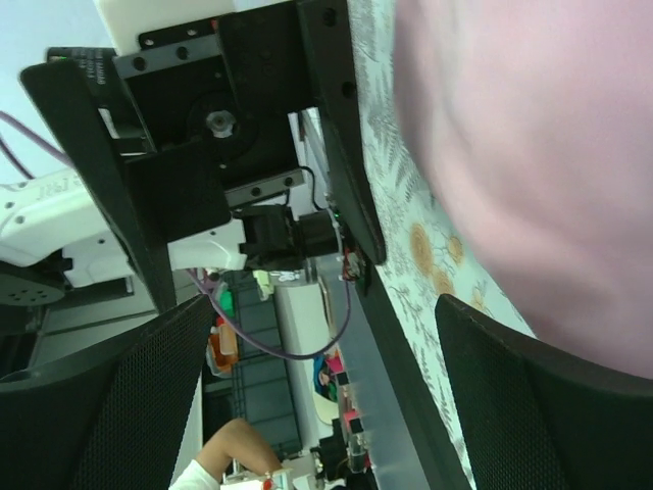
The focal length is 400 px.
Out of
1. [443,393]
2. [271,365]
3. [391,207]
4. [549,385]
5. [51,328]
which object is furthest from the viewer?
[51,328]

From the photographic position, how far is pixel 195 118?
20.5 centimetres

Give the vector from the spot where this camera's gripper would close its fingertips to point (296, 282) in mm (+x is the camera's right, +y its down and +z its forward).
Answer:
(-77, 65, 888)

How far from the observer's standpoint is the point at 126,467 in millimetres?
85

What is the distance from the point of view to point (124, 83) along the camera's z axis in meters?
0.188

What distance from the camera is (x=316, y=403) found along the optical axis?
7.637 ft

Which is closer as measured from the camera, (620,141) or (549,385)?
(549,385)

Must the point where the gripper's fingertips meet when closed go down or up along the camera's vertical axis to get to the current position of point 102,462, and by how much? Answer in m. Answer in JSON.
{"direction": "down", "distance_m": 0.022}

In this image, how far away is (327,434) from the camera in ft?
7.391

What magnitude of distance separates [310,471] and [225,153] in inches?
40.99

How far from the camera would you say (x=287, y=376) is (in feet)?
8.241

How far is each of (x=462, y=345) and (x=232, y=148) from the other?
0.161 m

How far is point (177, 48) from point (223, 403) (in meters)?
2.748

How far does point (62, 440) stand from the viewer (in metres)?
0.065

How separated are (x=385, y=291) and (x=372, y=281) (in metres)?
0.055

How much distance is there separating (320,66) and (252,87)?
3.7 cm

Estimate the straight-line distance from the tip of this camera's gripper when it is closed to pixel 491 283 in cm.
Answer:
10.5

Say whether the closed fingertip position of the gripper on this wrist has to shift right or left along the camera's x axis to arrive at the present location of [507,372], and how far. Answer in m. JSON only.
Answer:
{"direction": "right", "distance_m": 0.042}

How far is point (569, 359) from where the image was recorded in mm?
85

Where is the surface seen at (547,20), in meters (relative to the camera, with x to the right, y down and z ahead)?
(0.062, -0.064, 0.111)

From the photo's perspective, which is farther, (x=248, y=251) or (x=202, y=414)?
(x=202, y=414)

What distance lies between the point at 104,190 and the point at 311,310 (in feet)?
8.584

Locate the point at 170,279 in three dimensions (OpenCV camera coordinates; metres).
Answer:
(-0.073, 0.014, 0.187)

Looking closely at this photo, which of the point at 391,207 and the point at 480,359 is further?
the point at 391,207

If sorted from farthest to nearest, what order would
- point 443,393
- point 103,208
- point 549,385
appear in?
point 443,393 → point 103,208 → point 549,385

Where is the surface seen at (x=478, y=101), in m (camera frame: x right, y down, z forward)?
(0.059, -0.058, 0.156)

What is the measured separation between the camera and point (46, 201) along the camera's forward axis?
13.20 inches
